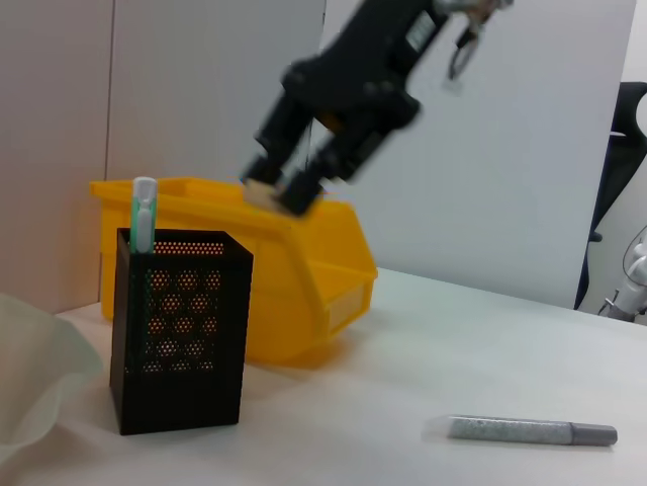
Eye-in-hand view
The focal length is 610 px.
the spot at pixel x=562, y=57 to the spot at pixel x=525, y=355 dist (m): 0.410
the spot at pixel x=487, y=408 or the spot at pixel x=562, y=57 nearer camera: spot at pixel x=487, y=408
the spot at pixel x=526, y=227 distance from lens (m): 0.824
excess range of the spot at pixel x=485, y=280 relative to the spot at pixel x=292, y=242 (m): 0.403
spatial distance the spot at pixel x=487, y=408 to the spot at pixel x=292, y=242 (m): 0.189
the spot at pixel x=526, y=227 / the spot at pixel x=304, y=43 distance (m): 0.390
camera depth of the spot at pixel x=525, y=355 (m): 0.582
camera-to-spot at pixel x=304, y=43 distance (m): 0.848
